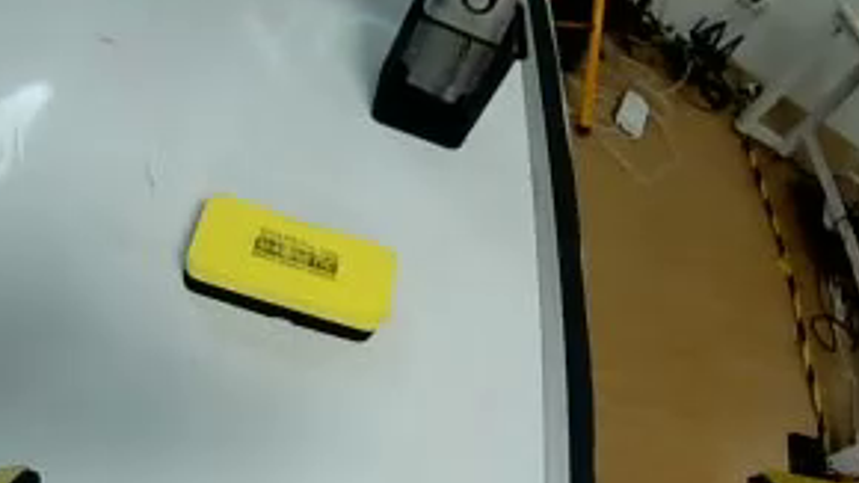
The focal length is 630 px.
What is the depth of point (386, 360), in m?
0.339
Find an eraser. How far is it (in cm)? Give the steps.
Pixel: (291, 268)
Edge pixels: (188, 235), (393, 302)
Size in pixels = sqrt((393 - 188)**2 + (302 - 235)**2) = 216 px
True size ~ 11.7 cm
Distance = focal length * true size / size in pixels = 630 * 11.7 / 216 = 34.1 cm
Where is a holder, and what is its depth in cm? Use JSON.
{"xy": [439, 66], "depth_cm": 40.2}
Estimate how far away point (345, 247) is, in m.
0.347
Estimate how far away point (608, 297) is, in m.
1.543
